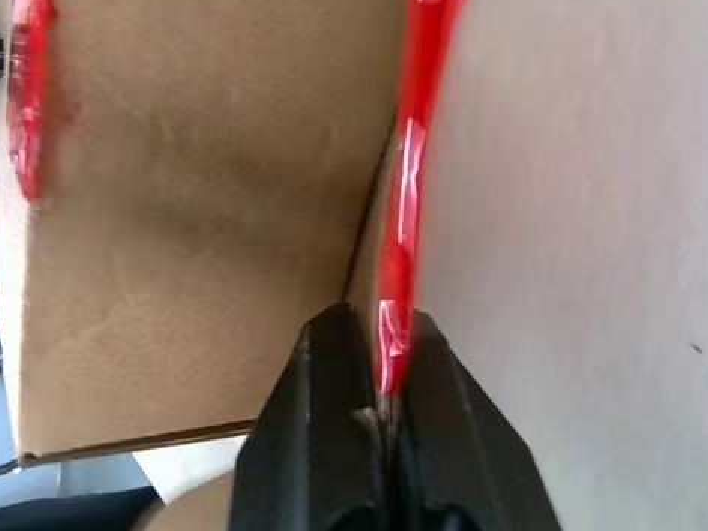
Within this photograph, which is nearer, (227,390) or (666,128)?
(666,128)

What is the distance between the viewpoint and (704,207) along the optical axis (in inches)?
3.29

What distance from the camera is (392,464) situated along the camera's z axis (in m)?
0.06

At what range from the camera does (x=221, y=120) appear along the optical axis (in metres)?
0.09

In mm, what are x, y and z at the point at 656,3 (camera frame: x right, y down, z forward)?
(44, -38, 87)

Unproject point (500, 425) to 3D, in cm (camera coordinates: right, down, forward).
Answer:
(1.7, 1.8, 6.9)

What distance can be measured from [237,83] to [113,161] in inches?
0.86

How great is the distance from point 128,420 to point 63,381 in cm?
1.5

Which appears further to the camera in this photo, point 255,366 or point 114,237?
point 255,366

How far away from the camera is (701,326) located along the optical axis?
8.4cm

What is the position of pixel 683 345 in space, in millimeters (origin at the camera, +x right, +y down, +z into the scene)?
(47, 12, 86)

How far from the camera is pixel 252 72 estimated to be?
0.09 meters

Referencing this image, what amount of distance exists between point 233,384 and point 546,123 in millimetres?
73

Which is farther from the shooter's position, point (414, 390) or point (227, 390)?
point (227, 390)

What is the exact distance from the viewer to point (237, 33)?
0.08 meters

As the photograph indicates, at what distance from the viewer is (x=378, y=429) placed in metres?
0.06

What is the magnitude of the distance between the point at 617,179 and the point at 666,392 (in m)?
0.03

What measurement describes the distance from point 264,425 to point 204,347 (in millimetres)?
43

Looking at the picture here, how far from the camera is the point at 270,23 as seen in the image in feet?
0.27

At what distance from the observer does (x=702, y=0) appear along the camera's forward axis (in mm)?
82
